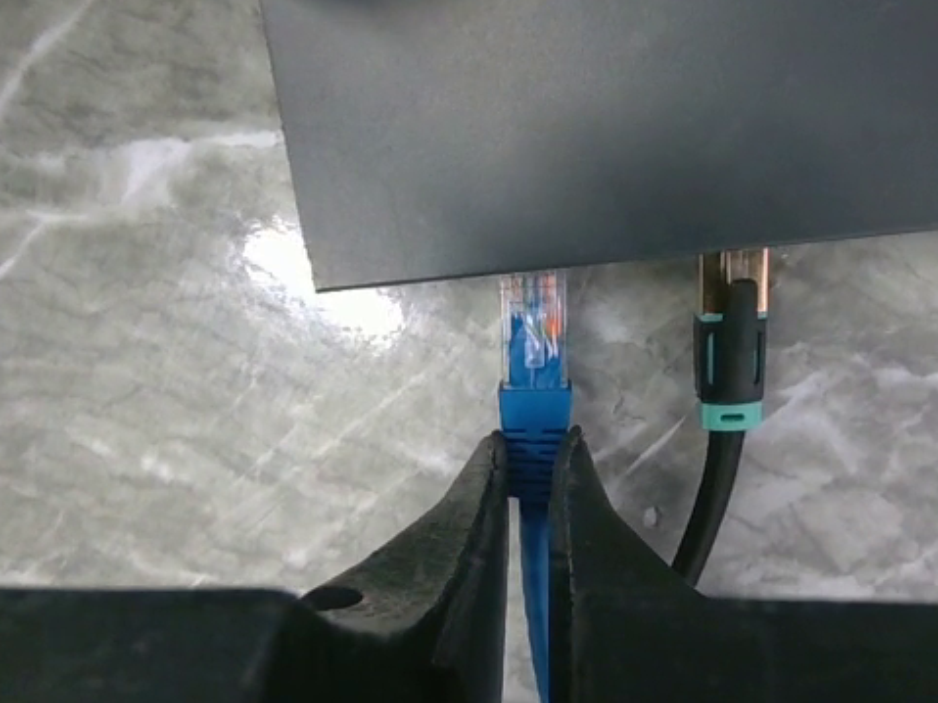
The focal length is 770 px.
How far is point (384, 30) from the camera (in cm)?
11.4
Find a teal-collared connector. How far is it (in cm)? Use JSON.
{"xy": [731, 341], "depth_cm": 13.8}
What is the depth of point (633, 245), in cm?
12.2
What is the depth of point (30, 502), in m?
0.164
